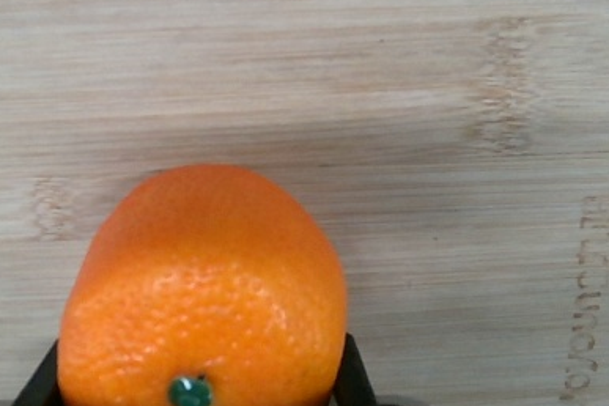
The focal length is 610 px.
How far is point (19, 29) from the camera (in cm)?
15.7
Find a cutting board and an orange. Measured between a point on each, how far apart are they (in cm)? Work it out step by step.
Cutting board: pixel (458, 62), depth ≈ 16.1 cm
Orange: pixel (203, 326), depth ≈ 11.4 cm
Difference in the image plane ≈ 8.6 cm
Depth difference = 16.1 - 11.4 = 4.7 cm
Straight-line distance = √(difference in the image plane² + depth difference²) = √(8.6² + 4.7²) = 9.8 cm
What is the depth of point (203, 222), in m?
0.125
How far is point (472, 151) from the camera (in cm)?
16.7
